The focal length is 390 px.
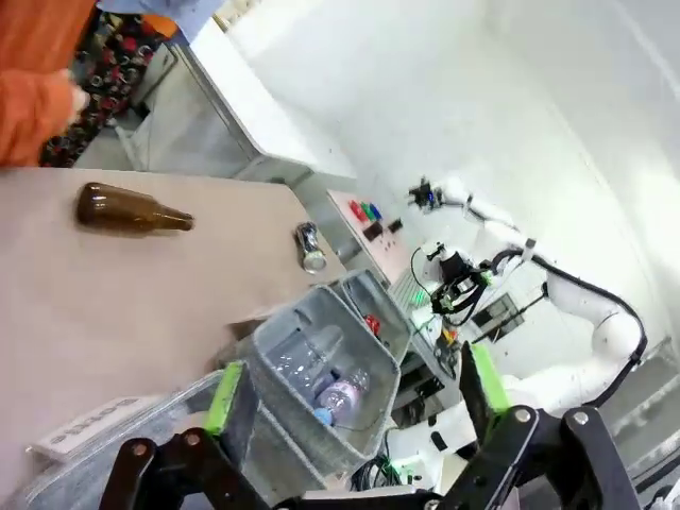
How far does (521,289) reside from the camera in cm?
298.2

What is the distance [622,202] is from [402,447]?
3172 millimetres

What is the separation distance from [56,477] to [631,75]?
2850mm

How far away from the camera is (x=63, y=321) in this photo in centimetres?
31.3

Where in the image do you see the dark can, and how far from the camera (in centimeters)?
[309,247], 91.1 centimeters

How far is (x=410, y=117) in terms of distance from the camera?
3.273m

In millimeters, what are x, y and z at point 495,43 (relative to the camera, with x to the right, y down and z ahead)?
(1389, -1943, 2864)

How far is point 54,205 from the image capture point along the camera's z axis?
0.373 metres

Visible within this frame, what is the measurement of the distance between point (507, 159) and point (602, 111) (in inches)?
39.61

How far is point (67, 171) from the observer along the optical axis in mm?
415

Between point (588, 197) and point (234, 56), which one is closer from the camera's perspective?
point (234, 56)

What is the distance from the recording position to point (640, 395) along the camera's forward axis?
8.939 feet

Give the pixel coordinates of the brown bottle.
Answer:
[131,209]

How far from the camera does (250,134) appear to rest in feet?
3.798

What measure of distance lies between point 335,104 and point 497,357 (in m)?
2.654

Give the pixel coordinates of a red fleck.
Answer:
(373, 322)

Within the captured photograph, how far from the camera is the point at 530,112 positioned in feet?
9.608

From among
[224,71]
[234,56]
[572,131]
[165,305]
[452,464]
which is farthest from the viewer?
[572,131]

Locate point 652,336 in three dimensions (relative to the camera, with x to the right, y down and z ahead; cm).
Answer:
(318.2, 76.8, 293.8)

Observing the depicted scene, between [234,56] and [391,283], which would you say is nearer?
[234,56]
